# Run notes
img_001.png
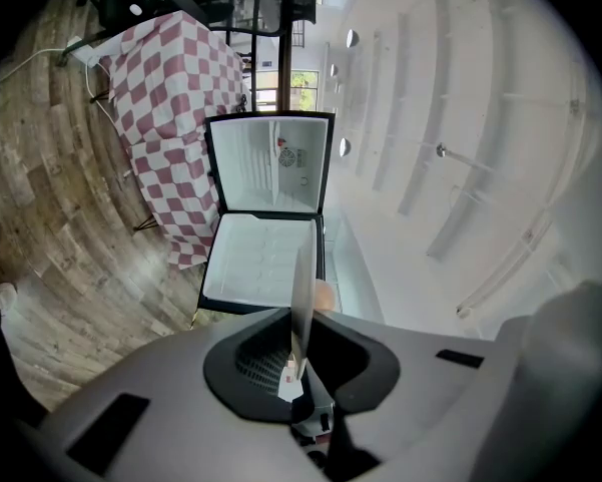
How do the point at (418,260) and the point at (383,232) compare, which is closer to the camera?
the point at (418,260)
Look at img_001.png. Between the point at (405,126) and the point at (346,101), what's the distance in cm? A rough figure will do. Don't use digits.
two hundred nine centimetres
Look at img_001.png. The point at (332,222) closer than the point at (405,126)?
nope
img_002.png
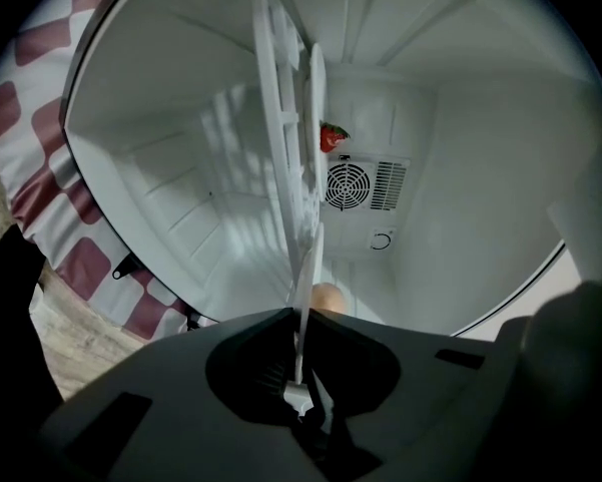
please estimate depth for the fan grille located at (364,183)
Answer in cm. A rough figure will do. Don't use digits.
twenty-three centimetres
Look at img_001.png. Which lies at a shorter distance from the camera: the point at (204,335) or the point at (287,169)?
the point at (204,335)
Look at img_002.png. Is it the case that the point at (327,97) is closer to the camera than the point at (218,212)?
yep
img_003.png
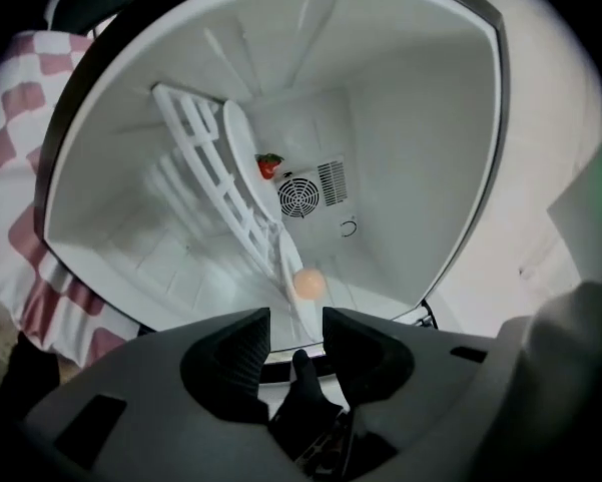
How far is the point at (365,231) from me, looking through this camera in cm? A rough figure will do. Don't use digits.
thirty-four centimetres
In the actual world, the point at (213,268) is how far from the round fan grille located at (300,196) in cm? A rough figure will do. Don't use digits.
twenty-seven centimetres
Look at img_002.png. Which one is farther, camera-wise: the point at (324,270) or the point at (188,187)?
the point at (324,270)
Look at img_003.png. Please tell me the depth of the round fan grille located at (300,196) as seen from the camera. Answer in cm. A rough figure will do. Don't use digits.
twenty-seven centimetres
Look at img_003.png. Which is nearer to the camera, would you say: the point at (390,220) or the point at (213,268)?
the point at (390,220)
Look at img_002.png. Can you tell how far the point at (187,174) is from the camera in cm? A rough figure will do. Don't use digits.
twenty centimetres
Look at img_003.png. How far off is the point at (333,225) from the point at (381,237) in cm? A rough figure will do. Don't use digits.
eleven centimetres
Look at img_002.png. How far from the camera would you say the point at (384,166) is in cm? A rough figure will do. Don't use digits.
twenty centimetres
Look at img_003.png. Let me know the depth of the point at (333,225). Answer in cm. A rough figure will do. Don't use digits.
thirty-four centimetres
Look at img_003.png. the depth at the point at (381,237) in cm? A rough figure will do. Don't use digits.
twenty-eight centimetres
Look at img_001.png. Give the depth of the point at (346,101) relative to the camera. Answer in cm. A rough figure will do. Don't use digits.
three hundred thirty-six centimetres
